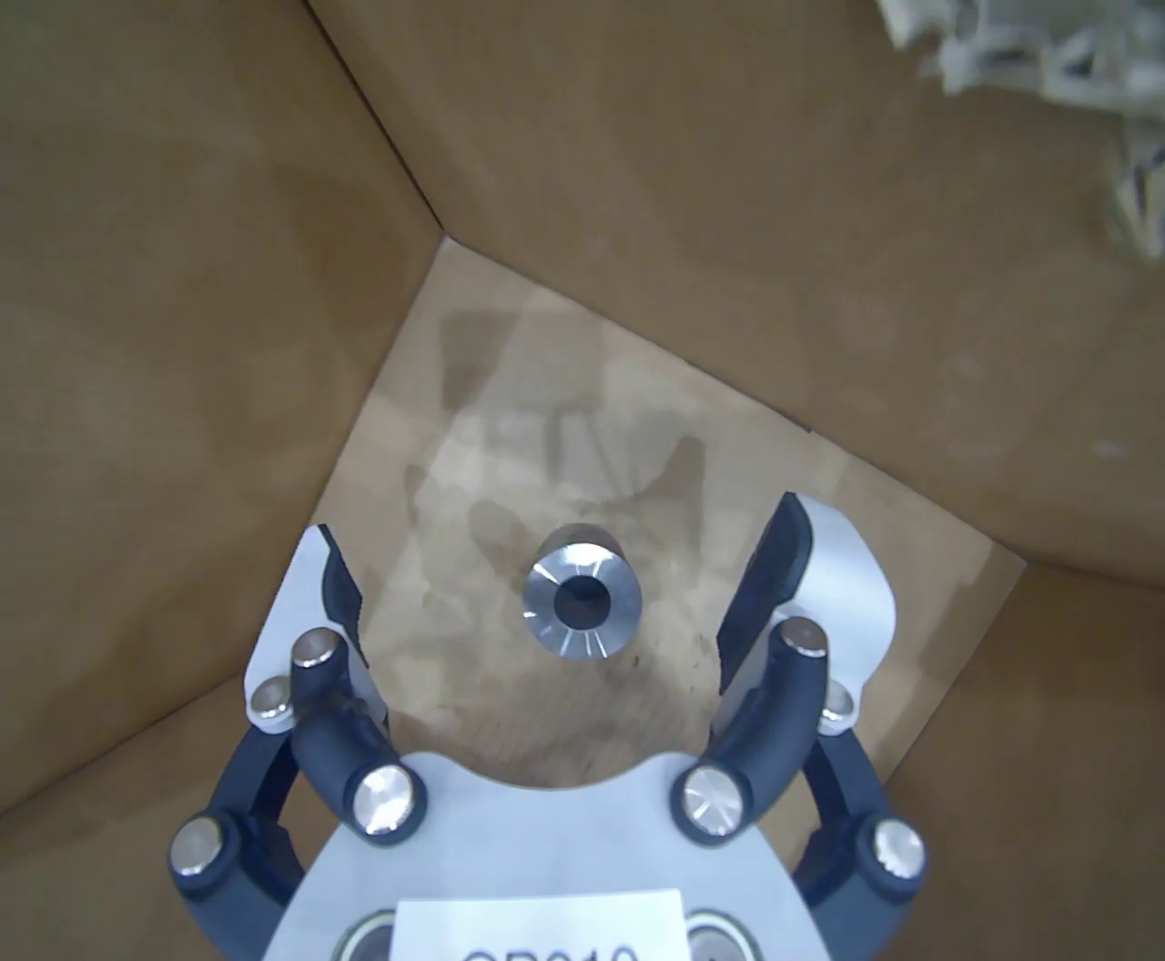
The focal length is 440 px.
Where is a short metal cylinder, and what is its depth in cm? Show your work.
Pixel: (580, 595)
Edge pixels: (530, 569), (639, 618)
Size in the image = sqrt((639 - 530)^2 + (618 - 569)^2) = 120 px
Physical size ≈ 3.7 cm
Depth = focal length * physical size / size in the image = 440 * 3.7 / 120 = 13.6 cm
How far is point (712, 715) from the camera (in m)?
0.194
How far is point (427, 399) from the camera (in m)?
0.190
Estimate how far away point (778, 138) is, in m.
0.065
